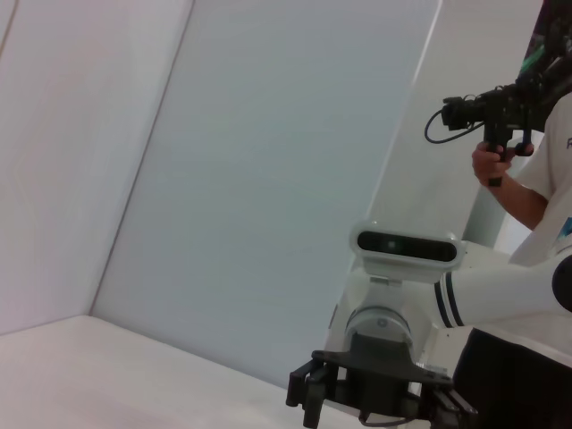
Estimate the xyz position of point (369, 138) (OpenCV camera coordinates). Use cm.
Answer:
(14.3, -12.5, 87.2)

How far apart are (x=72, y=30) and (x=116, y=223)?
0.357 m

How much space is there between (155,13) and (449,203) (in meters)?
1.361

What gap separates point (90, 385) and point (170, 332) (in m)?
0.257

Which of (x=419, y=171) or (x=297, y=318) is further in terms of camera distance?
(x=419, y=171)

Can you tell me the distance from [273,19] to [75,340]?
57.7 cm

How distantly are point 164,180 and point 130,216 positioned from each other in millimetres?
82

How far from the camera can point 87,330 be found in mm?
841

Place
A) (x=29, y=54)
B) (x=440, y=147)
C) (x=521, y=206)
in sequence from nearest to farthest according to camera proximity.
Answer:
1. (x=29, y=54)
2. (x=521, y=206)
3. (x=440, y=147)

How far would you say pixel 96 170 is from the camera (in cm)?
77.7

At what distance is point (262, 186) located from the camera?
0.886 metres

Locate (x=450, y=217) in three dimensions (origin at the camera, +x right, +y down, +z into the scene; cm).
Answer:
(58.7, 0.2, 189.0)

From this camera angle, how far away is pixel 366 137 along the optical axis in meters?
0.872

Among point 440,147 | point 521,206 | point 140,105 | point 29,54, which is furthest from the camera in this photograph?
point 440,147

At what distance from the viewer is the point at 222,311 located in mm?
898

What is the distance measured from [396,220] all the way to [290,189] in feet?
3.599

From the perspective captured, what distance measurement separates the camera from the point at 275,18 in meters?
0.879

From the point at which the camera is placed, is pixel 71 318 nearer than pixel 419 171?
Yes

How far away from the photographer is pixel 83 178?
75.3 cm

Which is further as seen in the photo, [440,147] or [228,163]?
[440,147]

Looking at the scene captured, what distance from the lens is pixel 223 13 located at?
0.886m

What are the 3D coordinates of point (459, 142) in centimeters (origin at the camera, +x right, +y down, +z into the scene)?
(61.6, -25.6, 187.7)

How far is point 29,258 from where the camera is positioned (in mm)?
698
